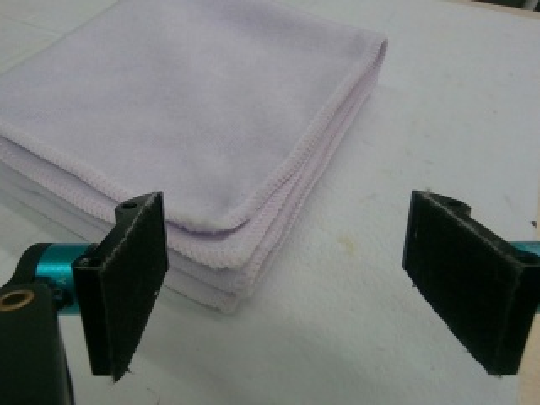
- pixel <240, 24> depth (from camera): 218mm
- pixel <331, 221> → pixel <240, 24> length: 132mm
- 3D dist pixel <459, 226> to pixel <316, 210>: 98mm
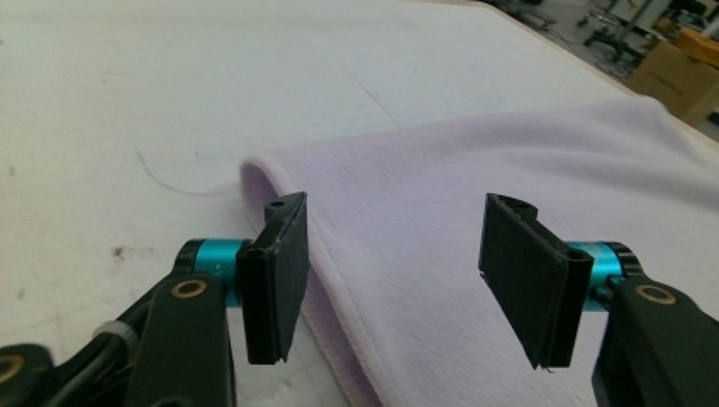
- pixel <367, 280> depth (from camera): 143mm
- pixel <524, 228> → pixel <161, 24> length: 264mm
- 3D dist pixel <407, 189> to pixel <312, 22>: 200mm
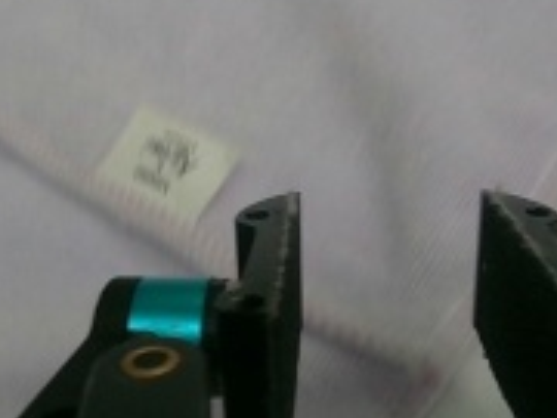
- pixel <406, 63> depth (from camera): 168mm
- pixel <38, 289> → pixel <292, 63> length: 82mm
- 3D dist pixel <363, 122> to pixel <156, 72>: 57mm
